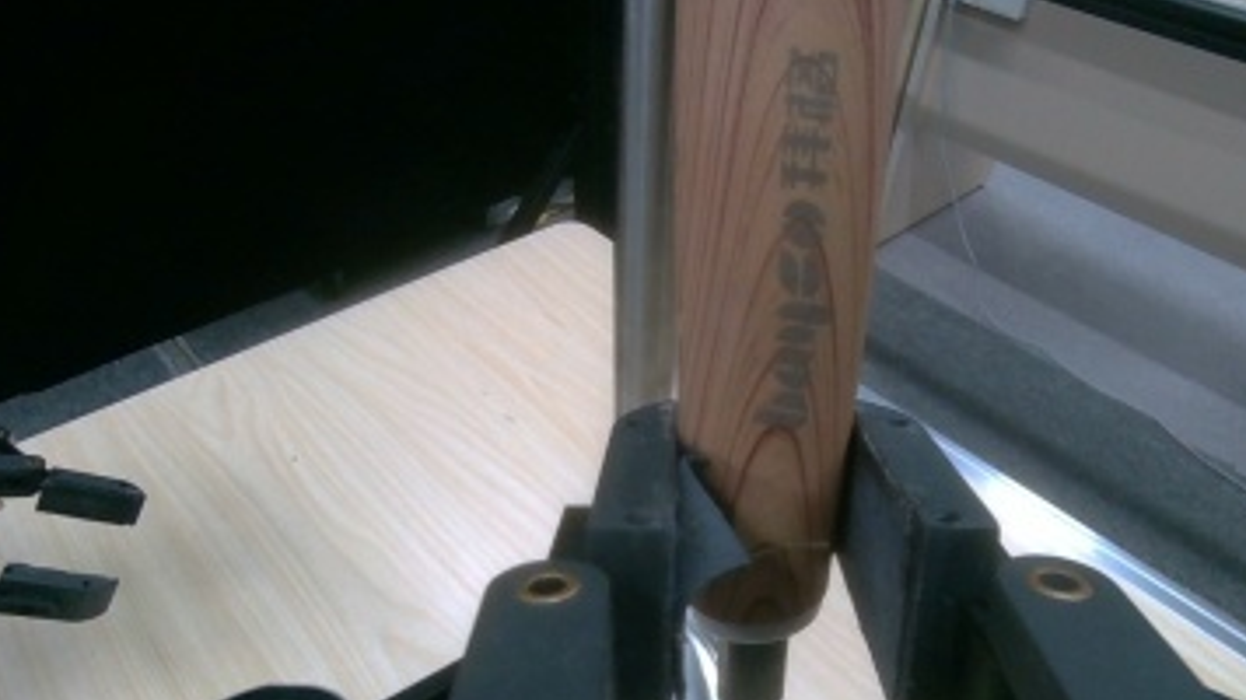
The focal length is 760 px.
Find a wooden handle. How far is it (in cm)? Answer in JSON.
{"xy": [789, 54], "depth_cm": 7.9}
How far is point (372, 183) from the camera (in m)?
1.322
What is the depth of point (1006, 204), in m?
2.179
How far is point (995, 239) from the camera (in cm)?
203.5
